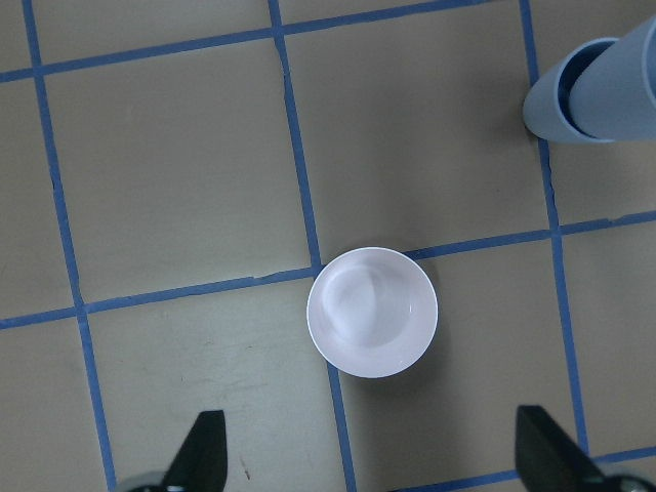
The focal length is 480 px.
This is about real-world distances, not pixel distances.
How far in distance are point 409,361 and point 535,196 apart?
0.674 ft

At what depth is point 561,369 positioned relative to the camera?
18.83 inches

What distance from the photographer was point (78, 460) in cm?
47.9

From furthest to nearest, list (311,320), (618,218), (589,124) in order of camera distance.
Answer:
(618,218), (311,320), (589,124)

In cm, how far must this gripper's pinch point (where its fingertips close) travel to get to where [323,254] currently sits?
31.7

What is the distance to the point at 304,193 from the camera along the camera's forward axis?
470mm

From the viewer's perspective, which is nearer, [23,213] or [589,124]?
[589,124]

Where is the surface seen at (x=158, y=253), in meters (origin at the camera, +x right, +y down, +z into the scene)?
(-0.171, 0.006, 0.471)

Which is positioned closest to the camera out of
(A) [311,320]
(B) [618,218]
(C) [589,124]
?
(C) [589,124]

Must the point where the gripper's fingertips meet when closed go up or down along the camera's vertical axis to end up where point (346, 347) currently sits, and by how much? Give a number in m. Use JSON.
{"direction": "down", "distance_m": 0.041}

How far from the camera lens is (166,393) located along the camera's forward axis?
47.7cm

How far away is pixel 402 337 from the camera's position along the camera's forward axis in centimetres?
46.8

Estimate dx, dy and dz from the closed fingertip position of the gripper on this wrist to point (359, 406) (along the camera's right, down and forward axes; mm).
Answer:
(16, 102, 319)

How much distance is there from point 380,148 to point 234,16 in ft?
0.63

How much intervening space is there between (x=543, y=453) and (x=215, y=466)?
0.09 meters

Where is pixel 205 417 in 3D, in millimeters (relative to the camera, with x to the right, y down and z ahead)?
(-37, 50, 140)

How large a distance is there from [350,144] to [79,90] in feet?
0.89

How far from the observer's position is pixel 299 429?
18.89 inches

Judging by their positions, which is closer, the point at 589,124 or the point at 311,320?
the point at 589,124

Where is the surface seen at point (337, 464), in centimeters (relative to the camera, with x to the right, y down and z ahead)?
(0.7, 22.0, 48.1)

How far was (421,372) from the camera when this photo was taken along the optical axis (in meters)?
0.48

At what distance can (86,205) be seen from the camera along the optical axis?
468 millimetres

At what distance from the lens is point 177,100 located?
465mm

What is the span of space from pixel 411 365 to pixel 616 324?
21.0 cm

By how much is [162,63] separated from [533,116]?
35.7 centimetres

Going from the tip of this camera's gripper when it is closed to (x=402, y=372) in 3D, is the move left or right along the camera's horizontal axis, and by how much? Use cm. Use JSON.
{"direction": "right", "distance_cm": 5.9}
